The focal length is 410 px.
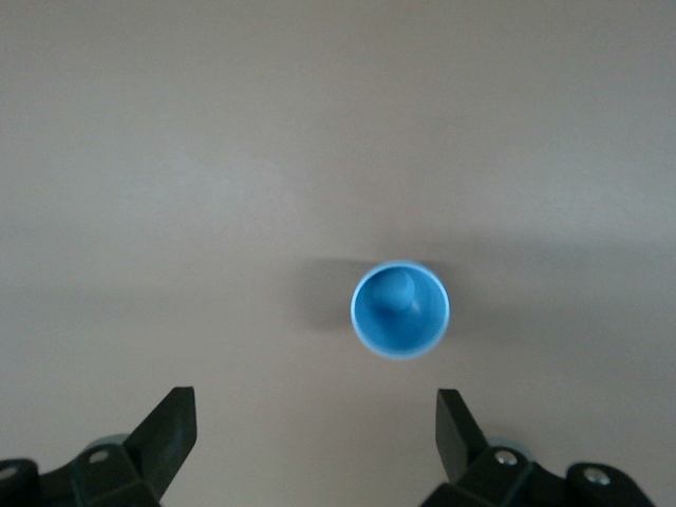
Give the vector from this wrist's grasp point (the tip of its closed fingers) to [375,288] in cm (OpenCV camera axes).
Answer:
(4.8, -2.8, 28.8)

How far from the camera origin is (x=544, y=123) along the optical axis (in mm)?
430

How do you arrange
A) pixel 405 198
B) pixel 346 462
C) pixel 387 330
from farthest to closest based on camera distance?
pixel 346 462 > pixel 405 198 > pixel 387 330

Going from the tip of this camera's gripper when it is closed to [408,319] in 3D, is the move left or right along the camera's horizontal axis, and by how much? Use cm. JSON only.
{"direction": "right", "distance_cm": 8.1}

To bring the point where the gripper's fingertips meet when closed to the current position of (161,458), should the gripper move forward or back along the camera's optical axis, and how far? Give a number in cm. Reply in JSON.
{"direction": "back", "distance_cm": 4.2}

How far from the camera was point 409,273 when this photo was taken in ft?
1.448

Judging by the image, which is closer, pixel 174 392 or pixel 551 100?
pixel 174 392

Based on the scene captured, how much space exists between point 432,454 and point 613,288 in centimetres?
27.7

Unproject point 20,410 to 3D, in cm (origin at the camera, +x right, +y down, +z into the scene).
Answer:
(-37.7, 17.9, 47.8)

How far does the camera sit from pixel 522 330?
457 mm

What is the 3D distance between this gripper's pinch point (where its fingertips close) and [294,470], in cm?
37.1

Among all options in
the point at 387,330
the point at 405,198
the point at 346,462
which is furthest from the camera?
the point at 346,462

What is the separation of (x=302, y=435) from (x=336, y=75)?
0.404 meters

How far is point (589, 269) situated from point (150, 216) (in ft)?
1.600

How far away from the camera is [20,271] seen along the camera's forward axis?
0.459 metres

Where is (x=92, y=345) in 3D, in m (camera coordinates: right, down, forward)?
(-0.286, 0.101, 0.467)

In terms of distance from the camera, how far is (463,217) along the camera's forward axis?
444 millimetres

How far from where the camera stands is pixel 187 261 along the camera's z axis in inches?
17.88

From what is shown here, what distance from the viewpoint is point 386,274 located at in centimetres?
45.0

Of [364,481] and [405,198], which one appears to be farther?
[364,481]

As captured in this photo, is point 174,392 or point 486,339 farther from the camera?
point 486,339

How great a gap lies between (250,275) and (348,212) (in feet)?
0.419

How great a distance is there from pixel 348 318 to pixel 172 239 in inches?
8.40

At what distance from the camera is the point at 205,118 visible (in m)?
0.436

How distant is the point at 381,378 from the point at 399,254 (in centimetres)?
14.4

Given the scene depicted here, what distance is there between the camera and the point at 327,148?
438 millimetres

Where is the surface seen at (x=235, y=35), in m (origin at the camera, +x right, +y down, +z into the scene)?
(-0.111, -0.233, 0.426)
